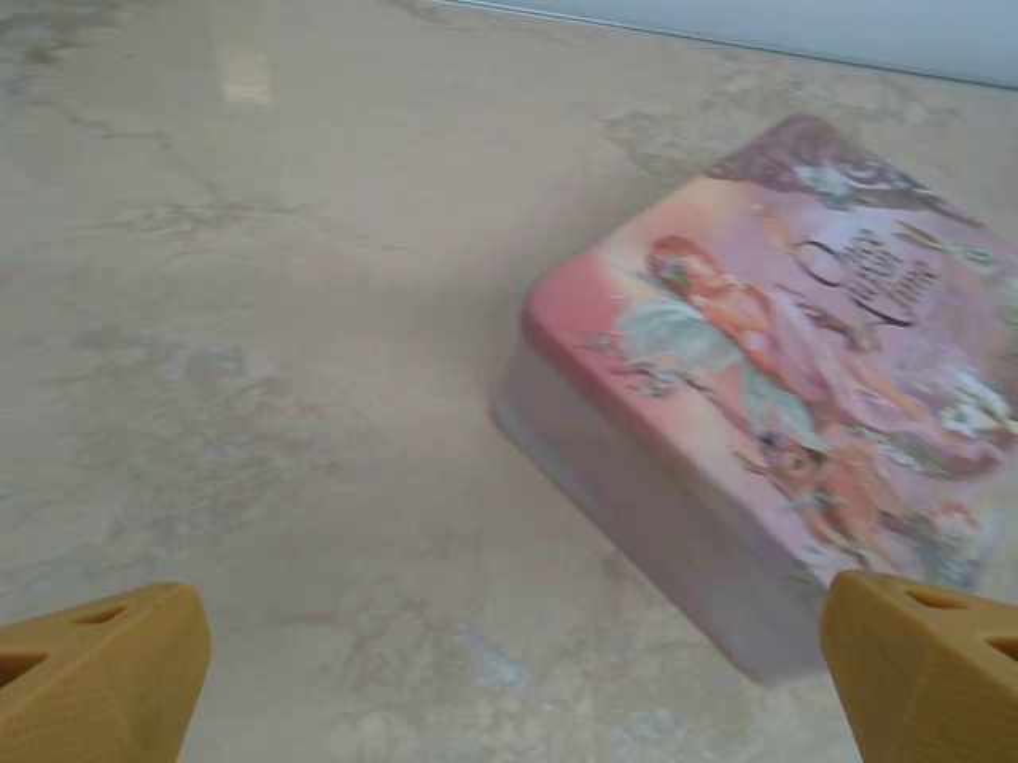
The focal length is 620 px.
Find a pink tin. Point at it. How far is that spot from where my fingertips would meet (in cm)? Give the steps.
Where the fingertips would meet: pixel (507, 603), depth ~ 9.4 cm
Pink tin: pixel (765, 382), depth ~ 23.2 cm
Forward = object depth - fingertip depth = 23.2 - 9.4 = 13.8 cm
Right of the fingertips ~ 9.8 cm
Down from the fingertips ~ -3.2 cm
Straight-line distance = sqrt(forward**2 + right**2 + down**2) = sqrt(13.8**2 + 9.8**2 + (-3.2)**2) = 17.2 cm
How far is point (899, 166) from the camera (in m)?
0.51
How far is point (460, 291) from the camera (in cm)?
33.7
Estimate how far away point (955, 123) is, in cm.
56.8
